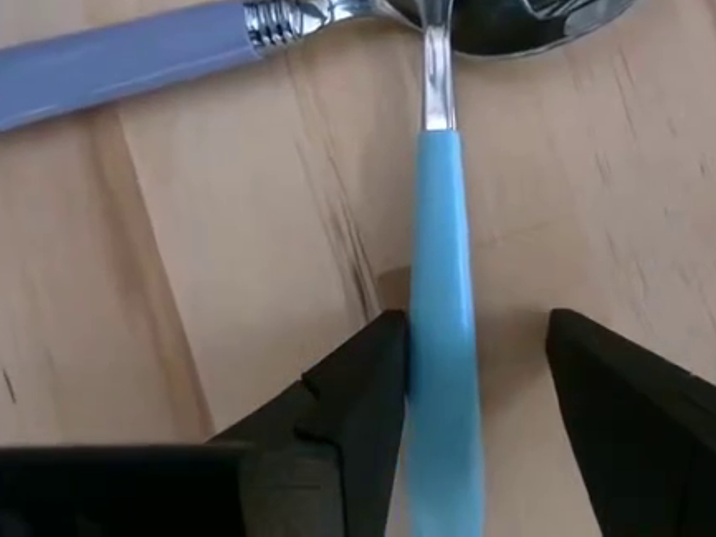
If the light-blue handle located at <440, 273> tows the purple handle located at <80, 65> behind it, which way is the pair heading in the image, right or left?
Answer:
right
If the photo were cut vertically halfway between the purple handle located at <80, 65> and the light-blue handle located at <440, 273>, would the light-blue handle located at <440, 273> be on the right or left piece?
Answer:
right
